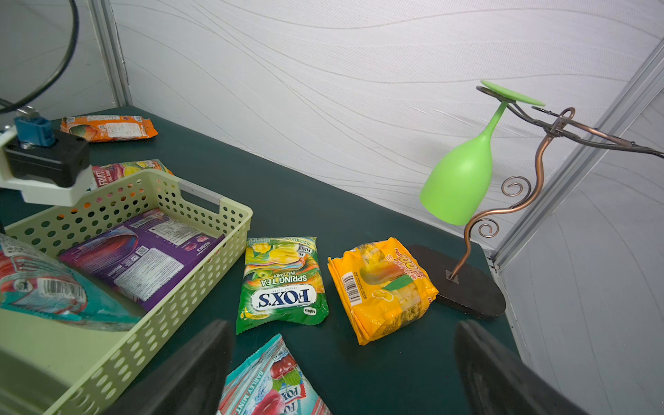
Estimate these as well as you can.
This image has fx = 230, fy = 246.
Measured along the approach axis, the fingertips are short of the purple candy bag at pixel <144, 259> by 8.1 in.
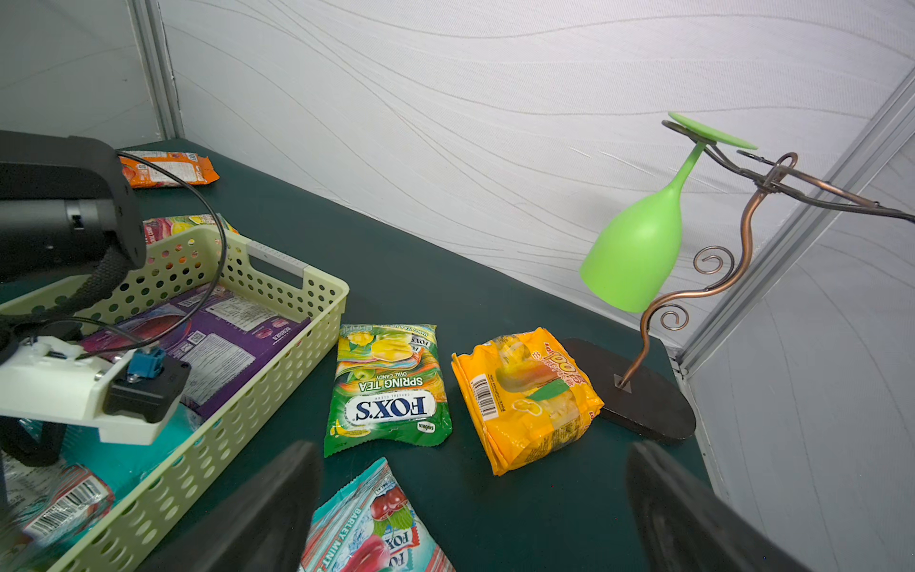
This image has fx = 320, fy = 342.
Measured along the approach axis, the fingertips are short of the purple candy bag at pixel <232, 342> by 9.0 in.
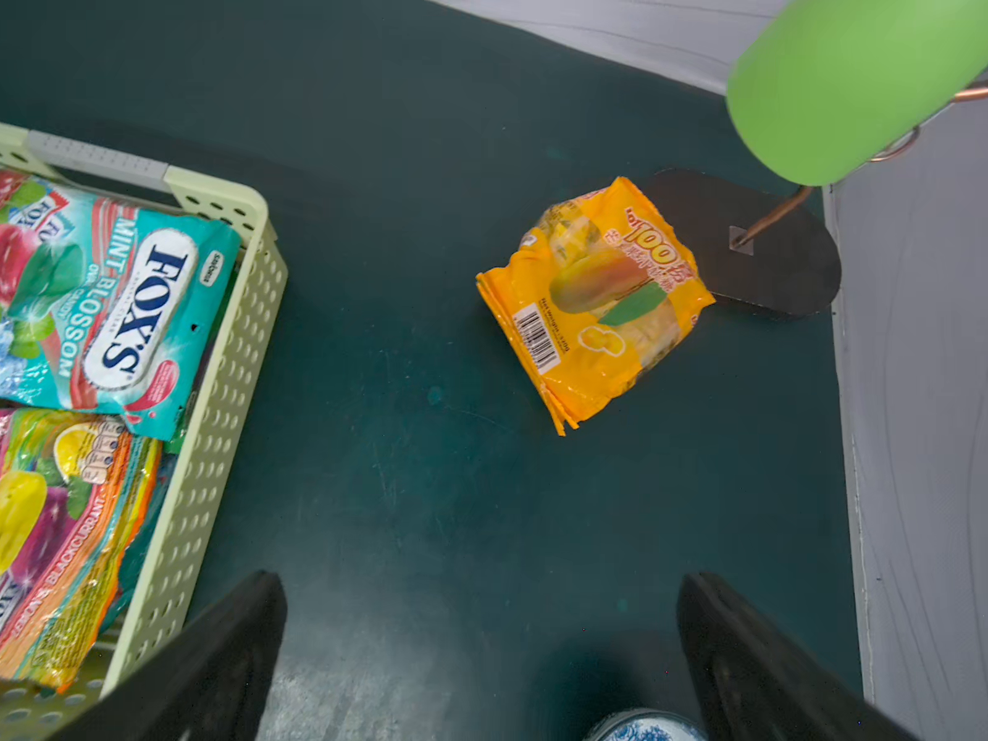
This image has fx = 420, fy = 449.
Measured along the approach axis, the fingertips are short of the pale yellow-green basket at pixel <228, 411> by 6.6 in.
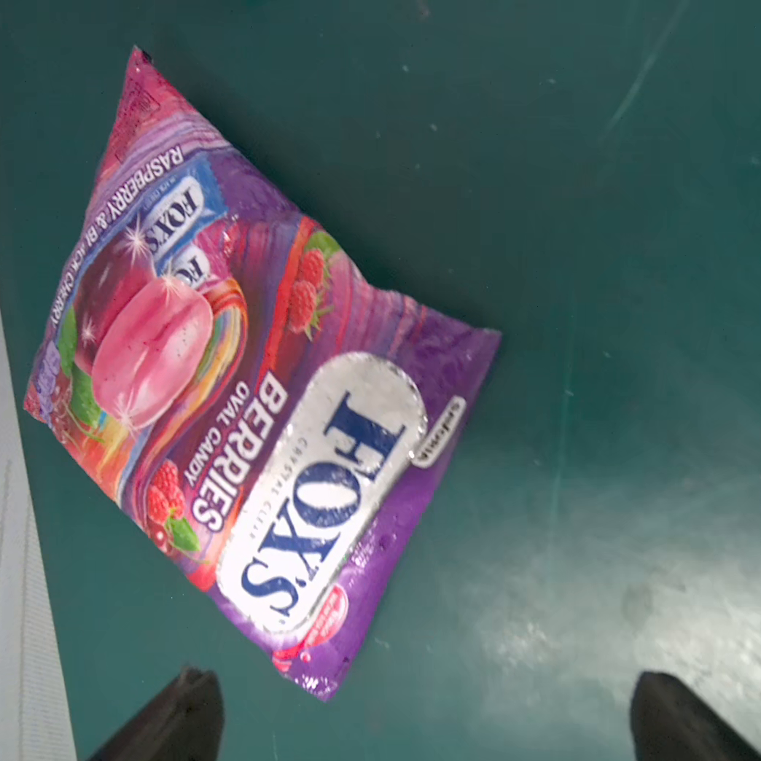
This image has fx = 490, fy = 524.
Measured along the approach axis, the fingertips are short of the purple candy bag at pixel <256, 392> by 2.7 in.
